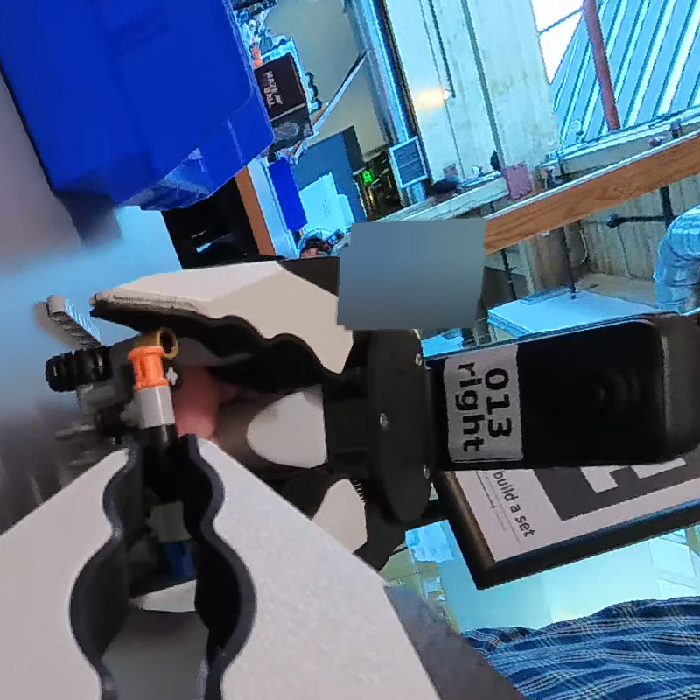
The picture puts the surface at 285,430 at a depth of 24.2 cm.
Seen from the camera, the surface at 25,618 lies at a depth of 7.6 cm.
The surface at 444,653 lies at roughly 8.3 cm from the camera.
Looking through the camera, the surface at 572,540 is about 70.1 cm away.
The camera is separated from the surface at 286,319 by 20.1 cm.
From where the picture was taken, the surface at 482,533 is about 72.8 cm away.
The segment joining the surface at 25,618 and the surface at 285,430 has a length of 16.6 cm.
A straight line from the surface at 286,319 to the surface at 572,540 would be 57.8 cm long.
